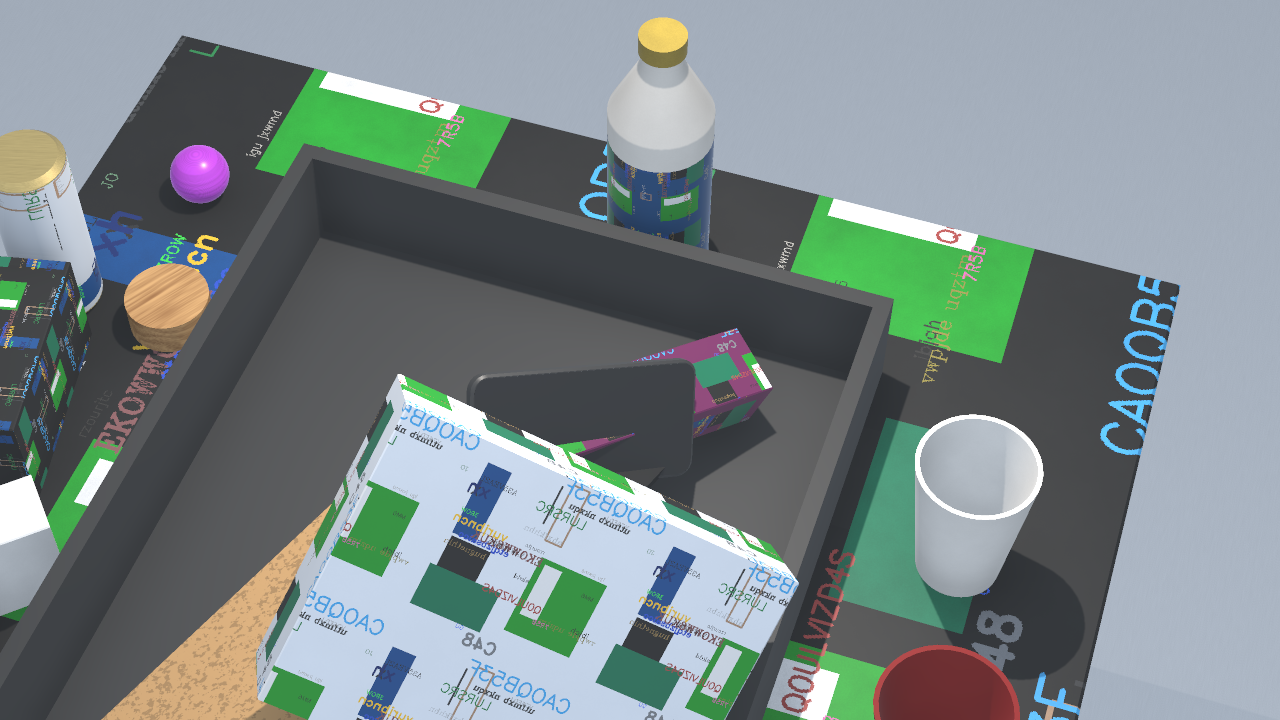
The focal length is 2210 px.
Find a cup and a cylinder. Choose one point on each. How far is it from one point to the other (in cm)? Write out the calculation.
Cup: at (974, 484), depth ≈ 132.6 cm
Cylinder: at (165, 305), depth ≈ 143.0 cm
Difference in the image plane ≈ 52.0 cm
Depth difference = 143.0 − 132.6 = 10.4 cm
Straight-line distance = √(difference in the image plane² + depth difference²) = √(52.0² + 10.4²) = 53.0 cm
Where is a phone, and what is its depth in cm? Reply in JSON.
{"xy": [601, 409], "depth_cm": 130.2}
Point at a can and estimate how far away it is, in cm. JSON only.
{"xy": [45, 208], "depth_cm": 136.5}
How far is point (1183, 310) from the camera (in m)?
2.267
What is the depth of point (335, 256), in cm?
148.5
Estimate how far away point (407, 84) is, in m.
2.454
